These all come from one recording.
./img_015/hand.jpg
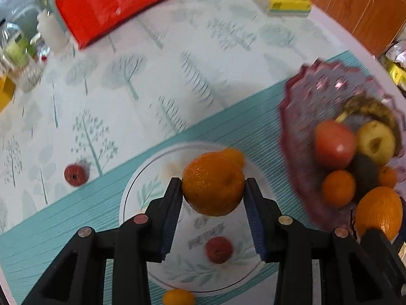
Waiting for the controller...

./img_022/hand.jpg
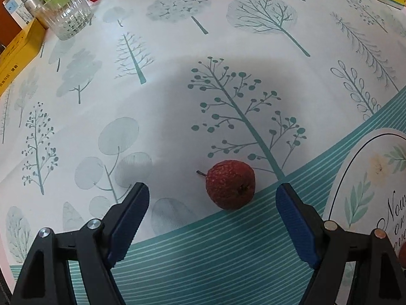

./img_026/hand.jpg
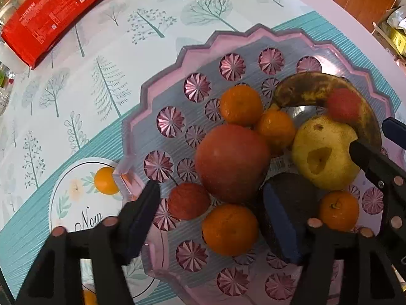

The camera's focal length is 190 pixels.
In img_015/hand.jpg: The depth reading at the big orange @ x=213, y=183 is 0.102 meters.
